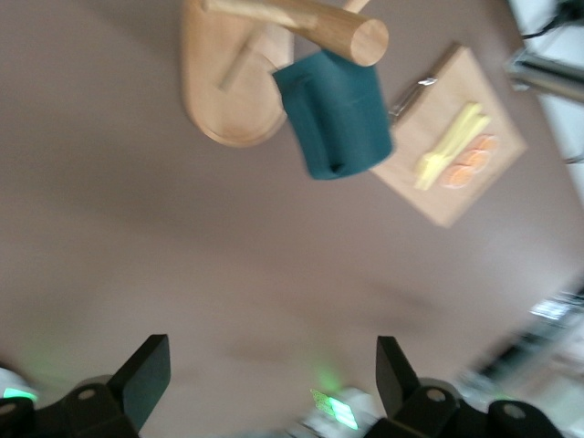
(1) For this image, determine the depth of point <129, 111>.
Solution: 43.3cm
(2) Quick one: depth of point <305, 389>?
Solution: 107.8cm
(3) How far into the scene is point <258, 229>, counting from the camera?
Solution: 62.8cm
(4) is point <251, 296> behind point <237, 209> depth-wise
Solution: yes
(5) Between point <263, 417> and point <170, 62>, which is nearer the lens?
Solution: point <170, 62>
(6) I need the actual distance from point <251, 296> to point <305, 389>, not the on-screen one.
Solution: 51.6cm
